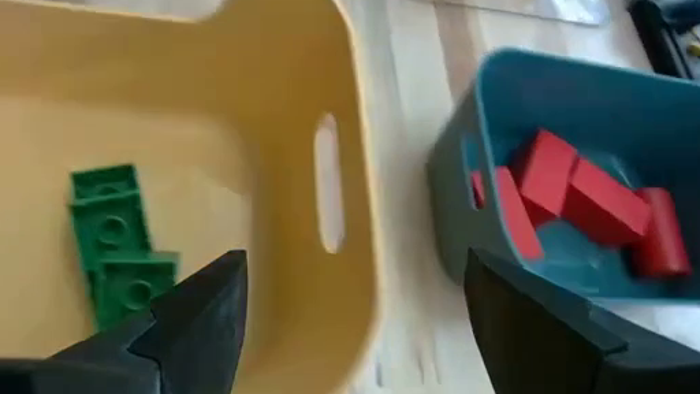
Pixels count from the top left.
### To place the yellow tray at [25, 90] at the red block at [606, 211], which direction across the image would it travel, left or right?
right

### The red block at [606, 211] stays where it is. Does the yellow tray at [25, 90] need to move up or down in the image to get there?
down

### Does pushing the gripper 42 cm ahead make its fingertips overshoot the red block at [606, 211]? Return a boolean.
true

